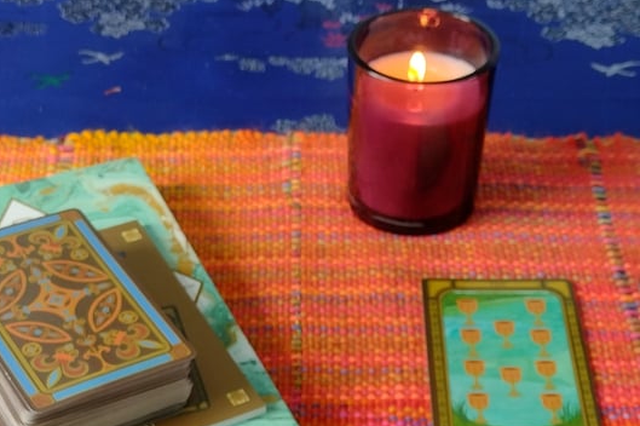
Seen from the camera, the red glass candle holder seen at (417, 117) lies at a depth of 75 cm.
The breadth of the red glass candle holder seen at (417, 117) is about 7 cm.
